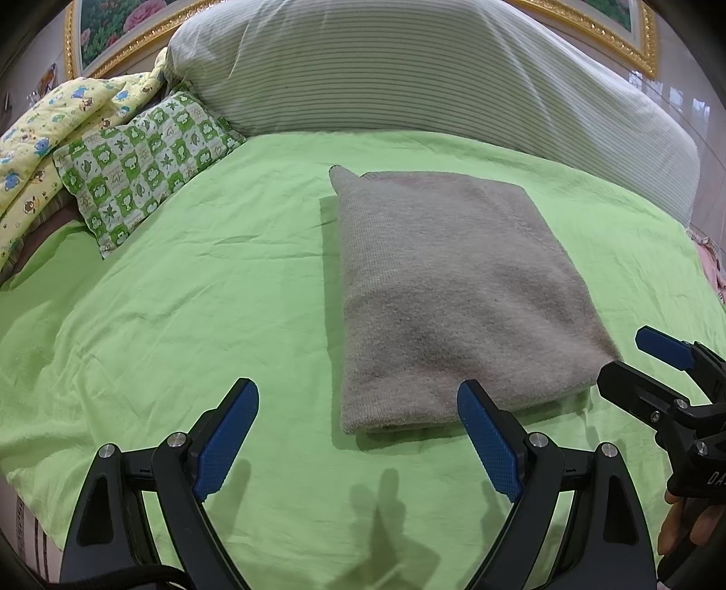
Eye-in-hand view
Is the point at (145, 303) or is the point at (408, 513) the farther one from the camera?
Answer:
The point at (145, 303), it's more distant.
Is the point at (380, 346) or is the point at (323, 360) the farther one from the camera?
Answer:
The point at (323, 360), it's more distant.
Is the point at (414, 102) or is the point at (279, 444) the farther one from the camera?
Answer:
The point at (414, 102), it's more distant.
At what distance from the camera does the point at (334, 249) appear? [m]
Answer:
That's 0.288 meters.
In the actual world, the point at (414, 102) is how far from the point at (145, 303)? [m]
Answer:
Close to 0.499 meters.
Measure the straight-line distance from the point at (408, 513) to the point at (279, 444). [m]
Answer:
0.095 meters
